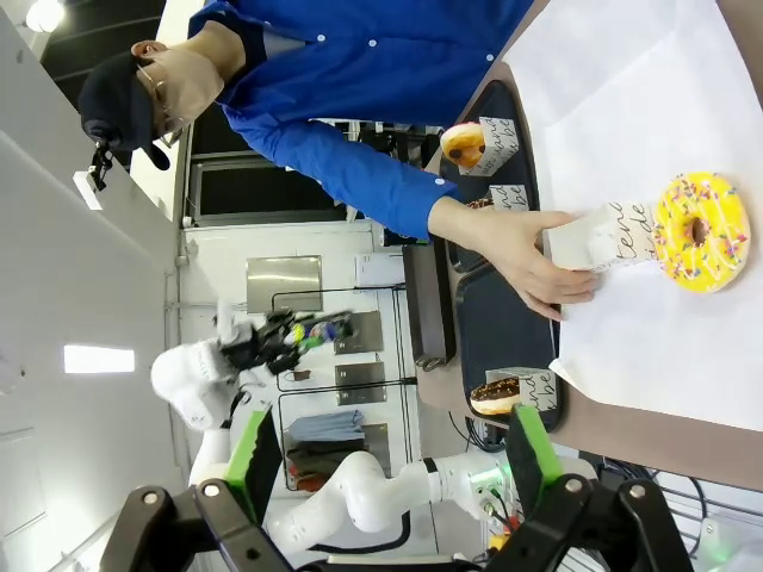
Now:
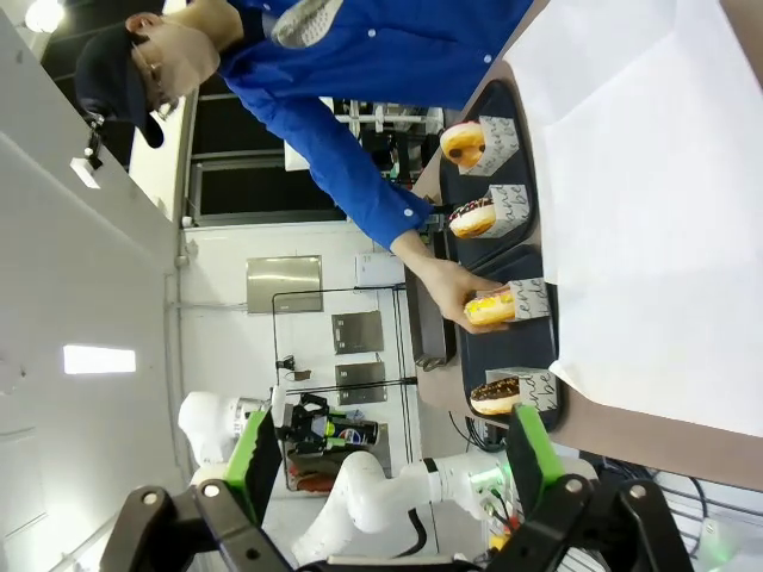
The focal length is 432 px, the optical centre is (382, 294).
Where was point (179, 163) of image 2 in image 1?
[179, 164]
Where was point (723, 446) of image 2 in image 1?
[722, 445]
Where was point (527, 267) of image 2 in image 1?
hidden
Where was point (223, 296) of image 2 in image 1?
[223, 295]
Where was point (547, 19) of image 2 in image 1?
[547, 20]
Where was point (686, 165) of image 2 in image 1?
[685, 165]
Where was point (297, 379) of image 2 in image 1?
[296, 379]
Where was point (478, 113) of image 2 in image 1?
[478, 114]
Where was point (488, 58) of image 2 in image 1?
[490, 57]
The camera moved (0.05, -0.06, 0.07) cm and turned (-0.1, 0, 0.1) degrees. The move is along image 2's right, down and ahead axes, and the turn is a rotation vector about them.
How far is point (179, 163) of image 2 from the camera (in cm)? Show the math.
Same point in image 1: (179, 164)
Lens distortion: too large to triangulate
Depth ≈ 340.5 cm
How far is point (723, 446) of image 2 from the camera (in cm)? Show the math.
Same point in image 1: (722, 445)
Lens distortion: too large to triangulate
Depth ≈ 26.7 cm
